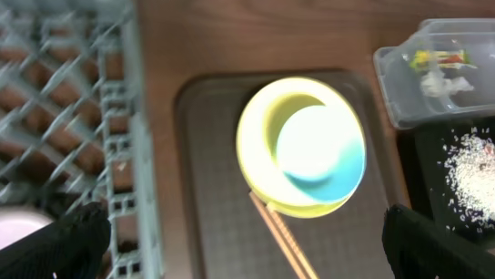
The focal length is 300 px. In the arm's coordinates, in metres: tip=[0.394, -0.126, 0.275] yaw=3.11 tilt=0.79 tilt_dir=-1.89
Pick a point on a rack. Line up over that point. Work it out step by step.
Rack: at (41, 88)
Where the gripper would land: (177, 209)
Error right in the image ≈ -0.164 m
Error up in the image ≈ 0.130 m
Image right, in the arm's axes = (cos(yaw), sin(yaw)) = (cos(3.11), sin(3.11)) = (-1.000, 0.032)
Image up, in the arm's axes = (-sin(yaw), cos(yaw)) = (-0.032, -1.000)
Move = error right × image right + error up × image up = -0.164 × (-1.000, 0.032) + 0.130 × (-0.032, -1.000) = (0.160, -0.135) m
Target = tip + move = (0.394, -0.126) + (0.160, -0.135) = (0.554, -0.261) m
Distance to move = √(0.160² + (-0.135)²) = 0.209 m
Lined up already (within 0.02 m)? 0.209 ≥ 0.02, so no
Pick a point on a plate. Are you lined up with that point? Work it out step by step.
Plate: at (254, 144)
Where the gripper would land: (177, 209)
Error right in the image ≈ 0.093 m
Error up in the image ≈ 0.082 m
Image right, in the arm's axes = (cos(yaw), sin(yaw)) = (cos(3.11), sin(3.11)) = (-1.000, 0.032)
Image up, in the arm's axes = (-sin(yaw), cos(yaw)) = (-0.032, -1.000)
Move = error right × image right + error up × image up = 0.093 × (-1.000, 0.032) + 0.082 × (-0.032, -1.000) = (-0.096, -0.079) m
Target = tip + move = (0.394, -0.126) + (-0.096, -0.079) = (0.298, -0.205) m
Distance to move = √((-0.096)² + (-0.079)²) = 0.124 m
Lined up (within 0.02 m)? 0.124 ≥ 0.02, so no
